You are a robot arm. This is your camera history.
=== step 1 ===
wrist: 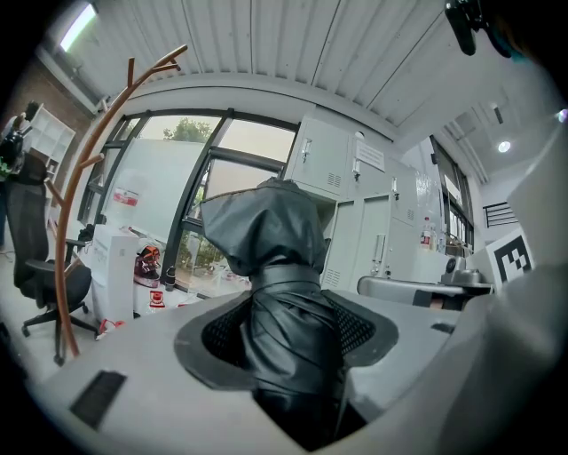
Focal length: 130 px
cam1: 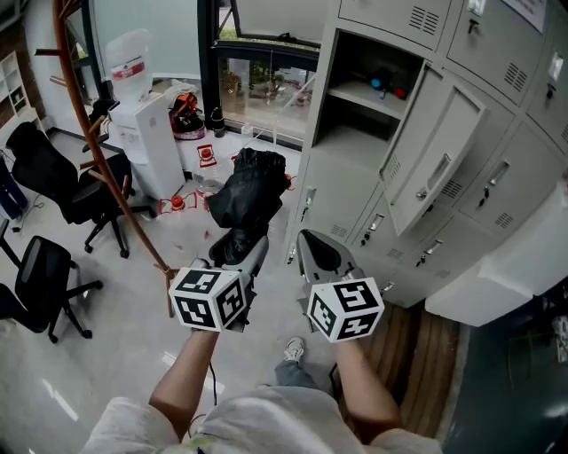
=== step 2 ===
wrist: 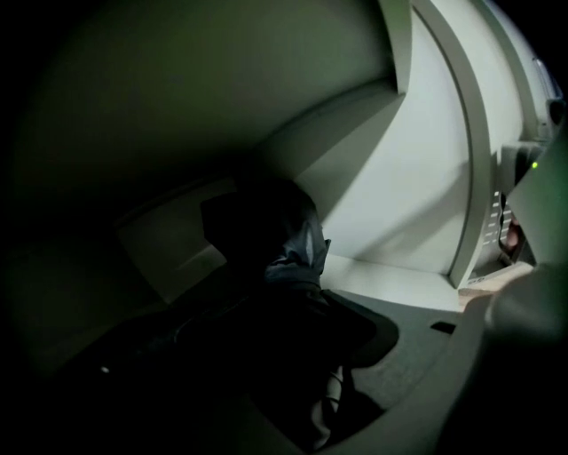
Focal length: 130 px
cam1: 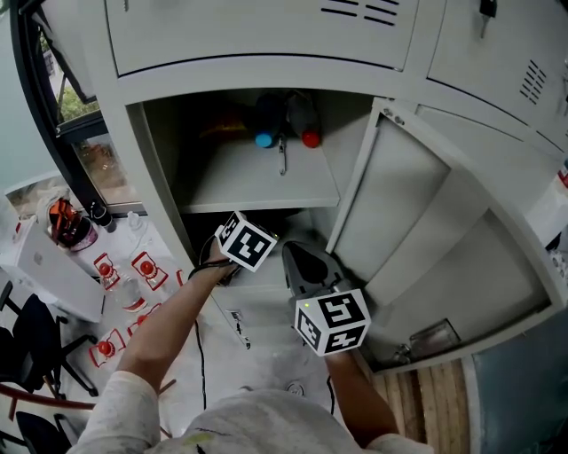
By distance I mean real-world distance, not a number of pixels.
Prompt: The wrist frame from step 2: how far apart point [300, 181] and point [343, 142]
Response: 8.1 centimetres

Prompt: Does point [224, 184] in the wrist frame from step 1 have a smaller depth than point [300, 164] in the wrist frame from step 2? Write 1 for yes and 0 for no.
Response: 0

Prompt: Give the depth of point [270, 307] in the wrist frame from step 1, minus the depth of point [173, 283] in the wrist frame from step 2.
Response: -15.0 centimetres

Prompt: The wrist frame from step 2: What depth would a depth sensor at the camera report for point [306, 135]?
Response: 14.5 centimetres

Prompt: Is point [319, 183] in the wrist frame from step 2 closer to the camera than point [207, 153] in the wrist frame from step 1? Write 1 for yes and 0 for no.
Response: 1

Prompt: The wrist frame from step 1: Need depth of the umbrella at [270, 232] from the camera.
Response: 9.8 centimetres

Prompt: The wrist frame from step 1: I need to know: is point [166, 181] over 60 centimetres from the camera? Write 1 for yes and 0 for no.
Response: 1

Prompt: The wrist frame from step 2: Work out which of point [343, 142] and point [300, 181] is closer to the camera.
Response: point [343, 142]

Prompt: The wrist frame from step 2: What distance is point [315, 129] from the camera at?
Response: 13.4 centimetres

